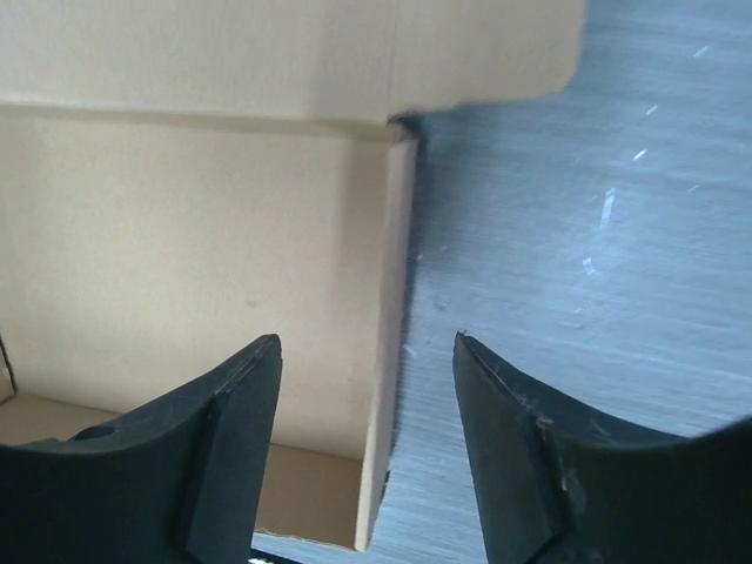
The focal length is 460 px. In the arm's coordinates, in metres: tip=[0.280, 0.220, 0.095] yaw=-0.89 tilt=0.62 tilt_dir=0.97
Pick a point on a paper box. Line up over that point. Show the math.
Paper box: pixel (207, 175)
Where the gripper would land: (395, 284)
Offset right in the image ≈ -0.098 m
Offset up in the image ≈ 0.049 m
Image right, in the arm's axes = (cos(yaw), sin(yaw)) = (cos(-0.89), sin(-0.89)) = (0.629, -0.777)
Image up, in the arm's axes = (-sin(yaw), cos(yaw)) = (0.777, 0.629)
Move = offset right * image right + offset up * image up = -0.098 * (0.629, -0.777) + 0.049 * (0.777, 0.629) = (-0.024, 0.107) m
New position = tip + move = (0.280, 0.220) + (-0.024, 0.107) = (0.256, 0.327) m
Length of the move = sqrt((-0.024)^2 + 0.107^2) = 0.110 m
Lined up already (within 0.02 m)? 0.110 >= 0.02, so no
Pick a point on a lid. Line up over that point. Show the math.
Lid: pixel (322, 59)
Where the gripper would land: (395, 284)
Offset right in the image ≈ -0.035 m
Offset up in the image ≈ 0.099 m
Image right, in the arm's axes = (cos(yaw), sin(yaw)) = (cos(-0.89), sin(-0.89)) = (0.629, -0.777)
Image up, in the arm's axes = (-sin(yaw), cos(yaw)) = (0.777, 0.629)
Move = offset right * image right + offset up * image up = -0.035 * (0.629, -0.777) + 0.099 * (0.777, 0.629) = (0.055, 0.089) m
New position = tip + move = (0.280, 0.220) + (0.055, 0.089) = (0.335, 0.309) m
Length of the move = sqrt(0.055^2 + 0.089^2) = 0.105 m
Lined up already (within 0.02 m)? 0.105 >= 0.02, so no
